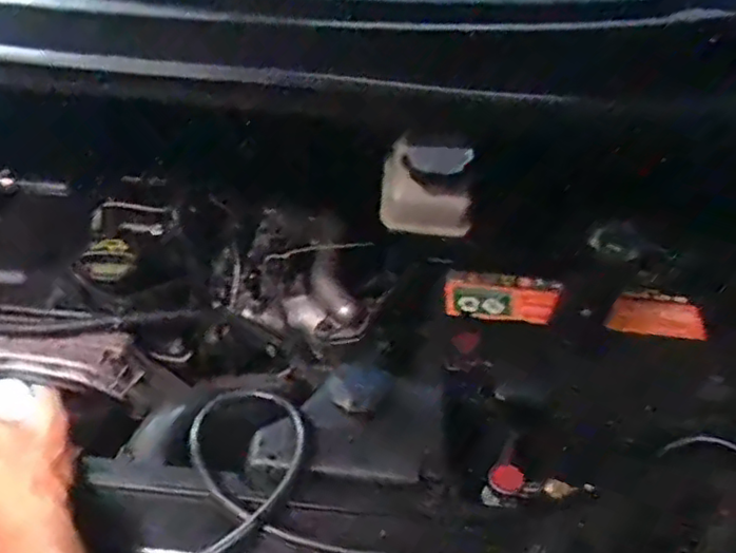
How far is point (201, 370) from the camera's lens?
74.0cm

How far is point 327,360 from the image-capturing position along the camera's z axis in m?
0.752

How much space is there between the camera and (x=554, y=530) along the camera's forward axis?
0.591 m

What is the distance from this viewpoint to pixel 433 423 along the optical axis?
61.0 cm

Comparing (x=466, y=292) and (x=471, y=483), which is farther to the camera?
(x=466, y=292)

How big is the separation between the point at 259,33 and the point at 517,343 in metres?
0.406

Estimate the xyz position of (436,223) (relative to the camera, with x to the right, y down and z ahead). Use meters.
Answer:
(0.064, -0.050, 0.635)

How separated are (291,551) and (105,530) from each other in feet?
0.467

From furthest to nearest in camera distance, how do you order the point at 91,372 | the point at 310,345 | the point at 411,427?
the point at 310,345
the point at 91,372
the point at 411,427

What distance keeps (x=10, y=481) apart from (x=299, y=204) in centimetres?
41.5

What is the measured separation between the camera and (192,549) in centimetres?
50.7

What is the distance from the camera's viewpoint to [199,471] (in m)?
0.527

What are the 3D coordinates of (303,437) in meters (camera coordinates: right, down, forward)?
(-0.053, 0.133, 0.560)

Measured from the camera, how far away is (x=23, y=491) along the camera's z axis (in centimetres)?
46.9

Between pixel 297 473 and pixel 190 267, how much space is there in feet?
1.053

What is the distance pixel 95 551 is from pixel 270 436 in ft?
0.503

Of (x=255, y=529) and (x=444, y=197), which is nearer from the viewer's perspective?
(x=255, y=529)

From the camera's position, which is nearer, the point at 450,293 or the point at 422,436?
the point at 422,436

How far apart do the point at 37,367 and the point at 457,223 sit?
16.75 inches

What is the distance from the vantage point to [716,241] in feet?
2.207

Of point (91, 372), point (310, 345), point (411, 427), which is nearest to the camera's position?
point (411, 427)

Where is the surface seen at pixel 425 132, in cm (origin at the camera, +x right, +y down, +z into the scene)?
(5.5, -13.9, 65.5)

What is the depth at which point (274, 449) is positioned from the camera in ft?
1.822
